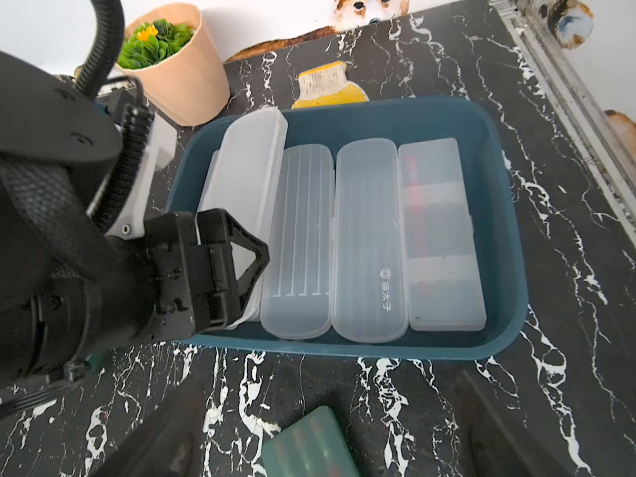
required lateral move for the blue tub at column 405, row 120: right
TCP to the blue tub along tool axis (cm): 32
